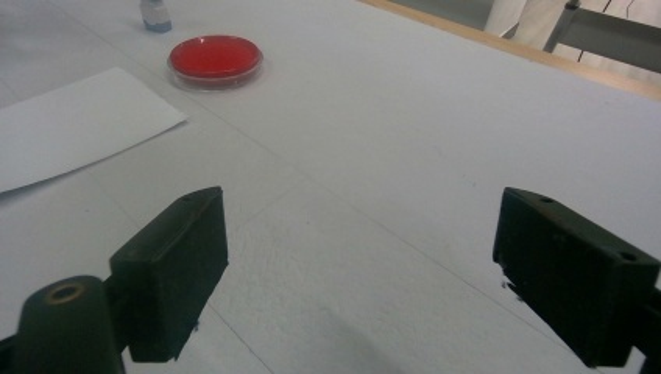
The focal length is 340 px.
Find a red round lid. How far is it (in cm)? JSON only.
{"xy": [212, 56], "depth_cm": 29.1}
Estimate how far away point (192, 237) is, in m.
0.076
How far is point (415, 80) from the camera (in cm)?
31.1
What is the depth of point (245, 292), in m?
0.158
